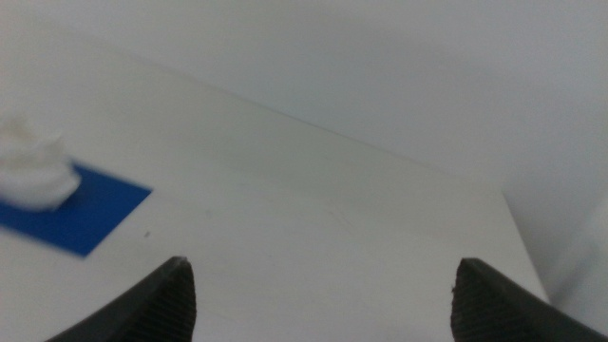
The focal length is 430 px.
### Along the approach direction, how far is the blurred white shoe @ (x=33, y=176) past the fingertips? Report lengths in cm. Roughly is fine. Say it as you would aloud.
twenty-one centimetres

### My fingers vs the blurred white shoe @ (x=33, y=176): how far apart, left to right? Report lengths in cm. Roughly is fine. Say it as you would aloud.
left: twenty-one centimetres

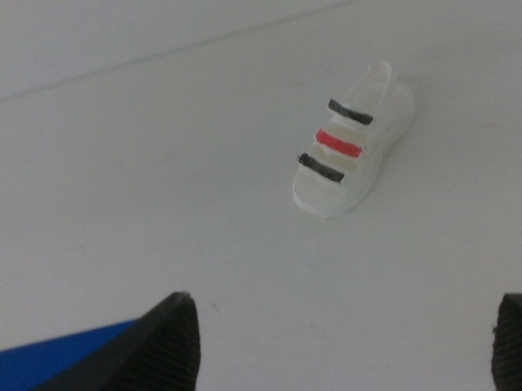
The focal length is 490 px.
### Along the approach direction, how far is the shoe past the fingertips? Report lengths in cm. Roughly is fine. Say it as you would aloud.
twenty-four centimetres

